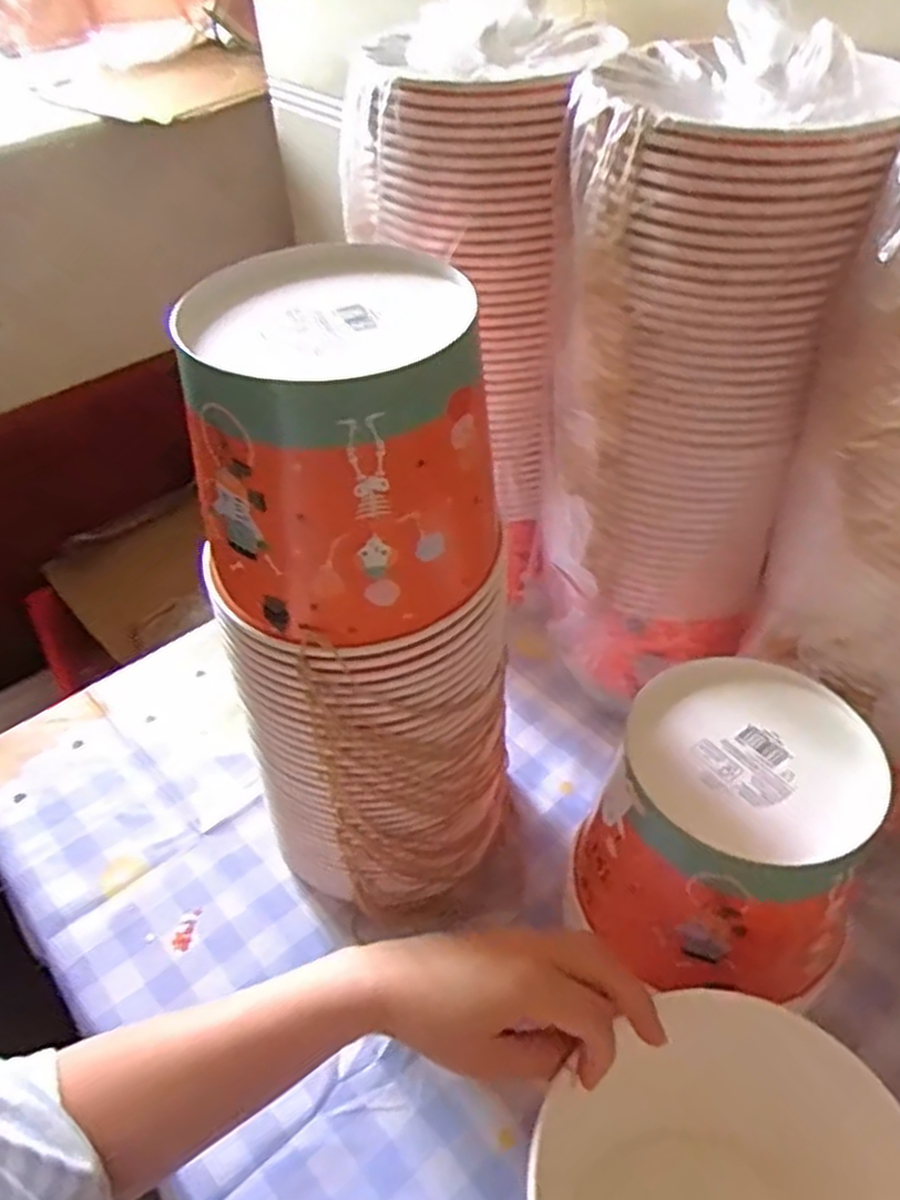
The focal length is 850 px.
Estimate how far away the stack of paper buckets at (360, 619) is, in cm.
48.7
